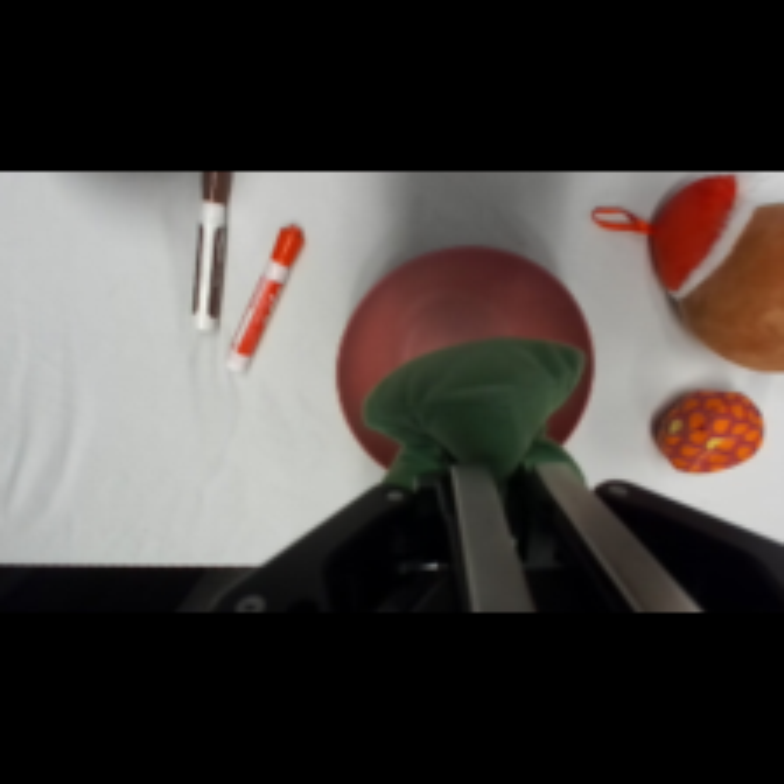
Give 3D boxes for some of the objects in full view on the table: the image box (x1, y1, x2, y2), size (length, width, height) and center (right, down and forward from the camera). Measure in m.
- orange patterned ball: [654, 392, 763, 472]; [0.065, 0.058, 0.043]; [0.243, 0.027, 0.333] m
- brown marker: [192, 172, 234, 332]; [0.116, 0.020, 0.016]; [-0.134, -0.104, 0.322] m

